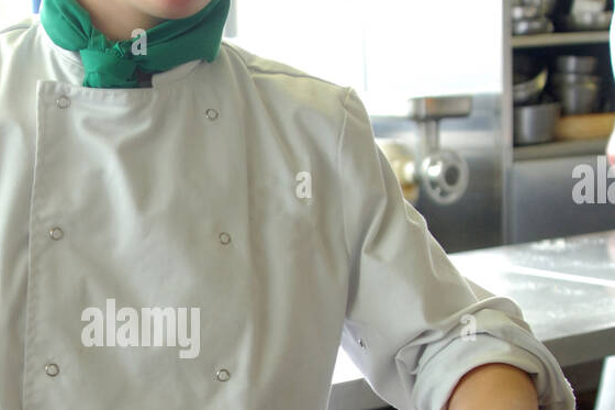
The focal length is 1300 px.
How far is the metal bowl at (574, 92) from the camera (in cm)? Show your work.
Endpoints: (555, 95), (600, 95)
Real size: about 19.9 cm
Size in pixels = 600 - 555 = 45 px
Depth = focal length * real size / size in pixels = 1300 * 19.9 / 45 = 574.9 cm
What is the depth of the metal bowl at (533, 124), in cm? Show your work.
Endpoints: (513, 124), (558, 124)
Real size: about 19.2 cm
Size in pixels = 558 - 513 = 45 px
Depth = focal length * real size / size in pixels = 1300 * 19.2 / 45 = 554.7 cm
